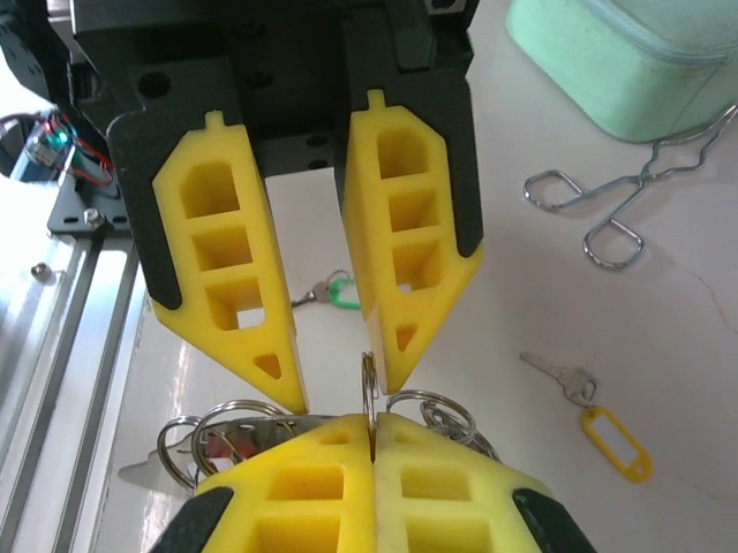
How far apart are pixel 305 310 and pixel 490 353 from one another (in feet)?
0.42

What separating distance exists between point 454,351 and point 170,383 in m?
0.18

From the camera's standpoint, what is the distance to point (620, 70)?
1.241 feet

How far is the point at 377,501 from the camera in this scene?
0.06m

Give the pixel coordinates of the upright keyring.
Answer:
(369,386)

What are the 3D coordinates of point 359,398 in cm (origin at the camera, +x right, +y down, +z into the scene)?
(-0.5, 7.6, 28.4)

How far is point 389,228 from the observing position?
0.318ft

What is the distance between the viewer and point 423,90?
0.318 feet

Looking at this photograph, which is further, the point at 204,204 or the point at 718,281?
the point at 718,281

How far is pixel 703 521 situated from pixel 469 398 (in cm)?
14.4

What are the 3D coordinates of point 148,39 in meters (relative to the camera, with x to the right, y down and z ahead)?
(-0.044, -0.048, 0.090)

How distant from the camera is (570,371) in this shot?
29.8cm

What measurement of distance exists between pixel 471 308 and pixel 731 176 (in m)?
0.29

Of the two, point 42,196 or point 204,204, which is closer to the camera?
point 204,204

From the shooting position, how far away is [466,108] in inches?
3.89

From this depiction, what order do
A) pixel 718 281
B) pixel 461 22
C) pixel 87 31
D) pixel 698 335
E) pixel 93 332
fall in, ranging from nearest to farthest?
1. pixel 87 31
2. pixel 461 22
3. pixel 93 332
4. pixel 698 335
5. pixel 718 281

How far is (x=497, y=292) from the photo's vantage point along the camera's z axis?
12.86 inches

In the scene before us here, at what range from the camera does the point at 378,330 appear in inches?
4.02
